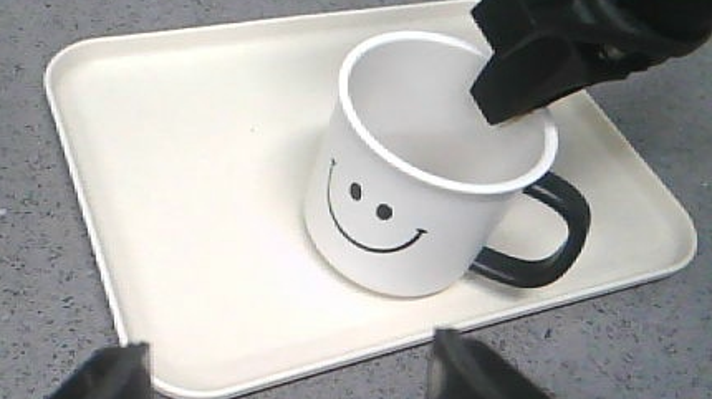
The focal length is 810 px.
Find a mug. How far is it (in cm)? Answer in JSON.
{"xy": [413, 182], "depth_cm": 31.2}
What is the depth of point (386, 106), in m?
0.388
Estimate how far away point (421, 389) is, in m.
0.346
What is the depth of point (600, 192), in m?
0.445
